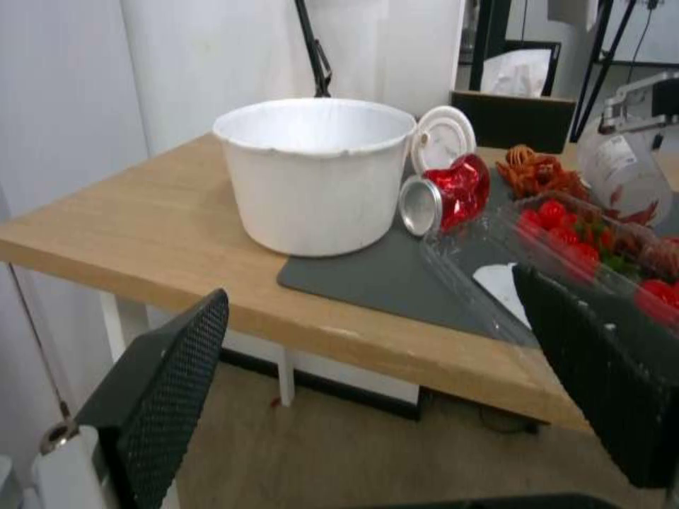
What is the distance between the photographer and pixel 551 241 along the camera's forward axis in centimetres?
33.9

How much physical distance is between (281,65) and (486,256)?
2.433 ft

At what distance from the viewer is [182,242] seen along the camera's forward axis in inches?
15.40

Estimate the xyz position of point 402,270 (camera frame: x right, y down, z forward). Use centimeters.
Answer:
(6.1, 0.8, 34.4)

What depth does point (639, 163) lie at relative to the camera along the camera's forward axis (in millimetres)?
367

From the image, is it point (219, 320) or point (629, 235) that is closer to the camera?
point (219, 320)

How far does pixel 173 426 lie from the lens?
8.3 centimetres

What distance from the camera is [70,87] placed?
86.7 centimetres

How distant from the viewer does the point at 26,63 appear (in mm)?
776

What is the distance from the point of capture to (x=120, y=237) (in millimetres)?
400

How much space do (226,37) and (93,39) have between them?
35.3cm

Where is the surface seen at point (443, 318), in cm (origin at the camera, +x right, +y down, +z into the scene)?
(8.5, 3.7, 28.9)

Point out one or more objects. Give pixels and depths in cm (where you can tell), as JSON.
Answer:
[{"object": "clear plastic cup", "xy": [626, 176]}, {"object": "pale paper bowl", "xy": [318, 173], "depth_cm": 30.6}, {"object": "crushed red can", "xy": [449, 194], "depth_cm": 39.1}]

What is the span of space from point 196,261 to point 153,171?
11.27 inches

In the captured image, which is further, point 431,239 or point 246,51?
point 246,51

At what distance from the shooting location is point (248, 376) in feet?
4.328

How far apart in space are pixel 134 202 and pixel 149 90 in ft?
2.402

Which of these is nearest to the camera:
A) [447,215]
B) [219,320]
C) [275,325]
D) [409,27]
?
[219,320]
